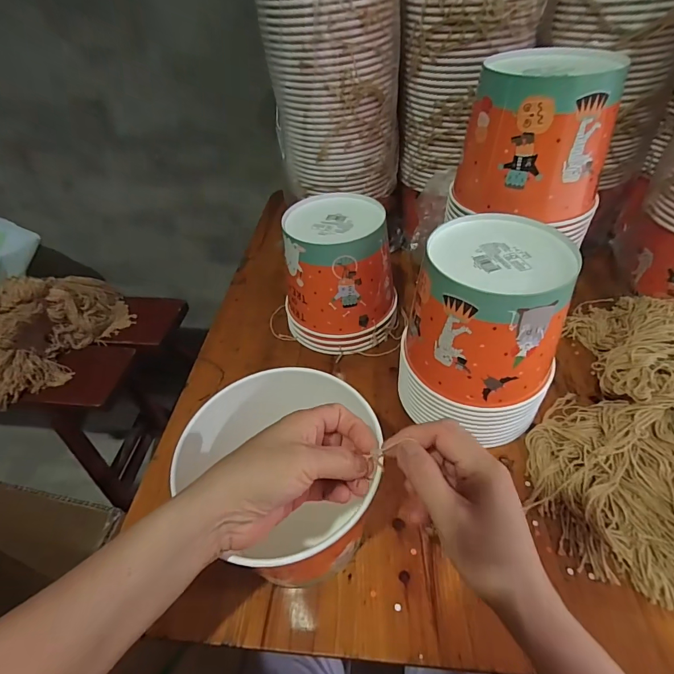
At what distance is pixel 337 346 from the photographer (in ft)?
1.808

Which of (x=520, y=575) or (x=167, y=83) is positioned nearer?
(x=520, y=575)

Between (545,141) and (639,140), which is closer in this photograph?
(545,141)

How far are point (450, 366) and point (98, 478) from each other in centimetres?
88.6

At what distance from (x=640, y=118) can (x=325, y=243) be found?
43.8 cm

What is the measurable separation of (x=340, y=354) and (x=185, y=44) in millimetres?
694

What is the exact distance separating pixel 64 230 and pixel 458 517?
3.807 ft

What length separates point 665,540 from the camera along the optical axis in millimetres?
344

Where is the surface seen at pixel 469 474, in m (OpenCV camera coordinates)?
(0.085, 0.088, 0.256)

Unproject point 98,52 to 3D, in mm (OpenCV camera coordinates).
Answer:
(-446, -532, 744)

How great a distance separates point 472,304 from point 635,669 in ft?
1.037

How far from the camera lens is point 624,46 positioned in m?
0.446

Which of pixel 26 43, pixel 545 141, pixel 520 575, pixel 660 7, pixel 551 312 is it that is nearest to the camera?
pixel 520 575

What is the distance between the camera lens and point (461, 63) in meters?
0.478

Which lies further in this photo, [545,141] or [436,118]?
[436,118]

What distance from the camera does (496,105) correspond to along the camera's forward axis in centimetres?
38.3

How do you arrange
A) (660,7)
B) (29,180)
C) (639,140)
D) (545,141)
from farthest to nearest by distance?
1. (29,180)
2. (639,140)
3. (660,7)
4. (545,141)

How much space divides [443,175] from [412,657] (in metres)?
0.548

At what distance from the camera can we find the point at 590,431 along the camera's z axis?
41.3 centimetres

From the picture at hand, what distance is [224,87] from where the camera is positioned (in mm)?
822

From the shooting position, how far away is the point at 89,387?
83.9 centimetres

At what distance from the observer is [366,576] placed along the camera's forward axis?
367mm

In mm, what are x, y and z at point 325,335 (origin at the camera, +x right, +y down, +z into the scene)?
(-15, -3, 541)
